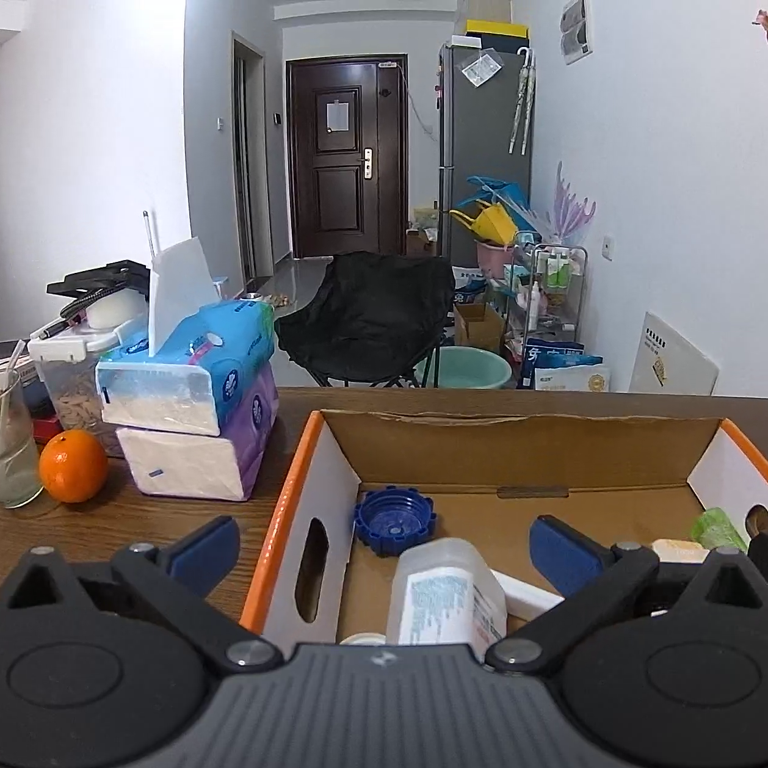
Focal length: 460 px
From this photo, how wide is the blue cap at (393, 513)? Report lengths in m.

0.053m wide.

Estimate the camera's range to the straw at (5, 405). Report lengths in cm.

Maybe 29.5cm.

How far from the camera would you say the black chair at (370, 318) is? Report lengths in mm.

Estimated at 1593mm.

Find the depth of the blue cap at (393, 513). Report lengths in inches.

I'd estimate 11.7in.

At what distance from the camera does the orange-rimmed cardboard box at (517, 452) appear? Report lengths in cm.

That's 32.4cm.

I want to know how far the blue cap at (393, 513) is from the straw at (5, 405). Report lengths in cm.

I get 34.4cm.

